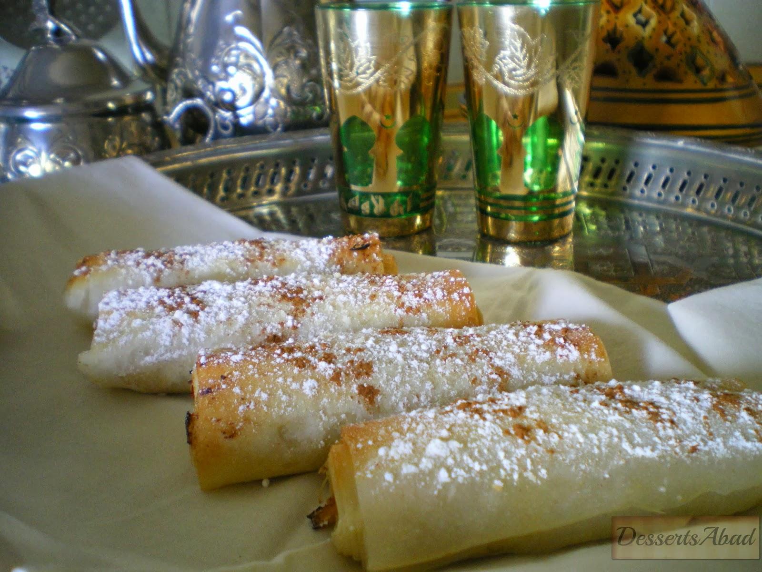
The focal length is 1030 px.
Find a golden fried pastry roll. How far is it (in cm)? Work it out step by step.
Location: (363, 385)
Edge pixels: (189, 425), (594, 336)
Span in the image = sqrt((594 - 189)^2 + (425 - 336)^2) = 415 px
Real span ≈ 10.3 cm
Distance = focal length * real span / span in the image = 1030 * 10.3 / 415 = 25.6 cm
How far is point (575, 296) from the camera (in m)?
0.293
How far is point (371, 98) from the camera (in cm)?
32.7
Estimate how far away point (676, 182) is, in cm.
36.9
